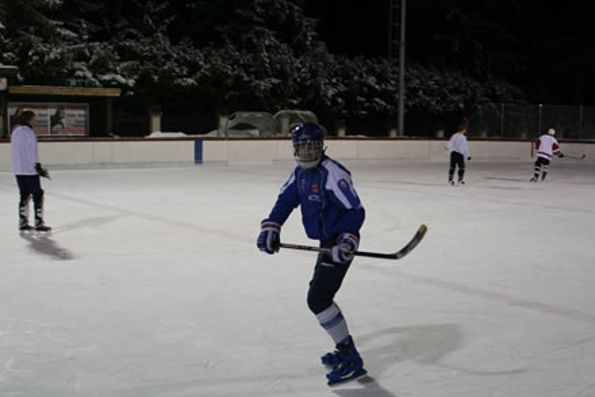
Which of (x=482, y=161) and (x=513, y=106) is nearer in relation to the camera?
(x=482, y=161)

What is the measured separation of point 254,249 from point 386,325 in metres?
3.72

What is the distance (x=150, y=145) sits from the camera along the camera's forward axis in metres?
25.1

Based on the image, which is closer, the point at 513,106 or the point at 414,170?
the point at 414,170

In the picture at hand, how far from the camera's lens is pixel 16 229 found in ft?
39.3

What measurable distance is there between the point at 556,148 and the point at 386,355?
54.1ft

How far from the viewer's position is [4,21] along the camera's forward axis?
36.4 meters

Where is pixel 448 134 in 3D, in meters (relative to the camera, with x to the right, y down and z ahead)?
(7.12, -3.00, 43.21)

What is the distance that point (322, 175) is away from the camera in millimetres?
5248

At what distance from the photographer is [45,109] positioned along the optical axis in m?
27.8

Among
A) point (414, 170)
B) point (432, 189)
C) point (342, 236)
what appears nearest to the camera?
point (342, 236)

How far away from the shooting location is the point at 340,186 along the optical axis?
521cm

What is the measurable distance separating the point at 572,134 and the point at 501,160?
433 cm

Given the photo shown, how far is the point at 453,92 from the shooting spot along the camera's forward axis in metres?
43.7

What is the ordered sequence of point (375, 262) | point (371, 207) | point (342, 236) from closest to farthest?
point (342, 236)
point (375, 262)
point (371, 207)

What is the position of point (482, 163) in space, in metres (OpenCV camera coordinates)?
(6.14, -1.17, 30.32)

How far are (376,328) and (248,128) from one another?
1162 inches

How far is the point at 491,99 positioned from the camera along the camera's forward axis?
44740 millimetres

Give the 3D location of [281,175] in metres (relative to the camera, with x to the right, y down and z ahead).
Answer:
(-0.38, -0.57, 22.88)

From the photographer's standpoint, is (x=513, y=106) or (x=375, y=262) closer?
(x=375, y=262)

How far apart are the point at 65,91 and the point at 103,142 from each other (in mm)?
4427

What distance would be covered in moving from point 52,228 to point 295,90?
29.1m

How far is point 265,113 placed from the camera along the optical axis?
38.2 m
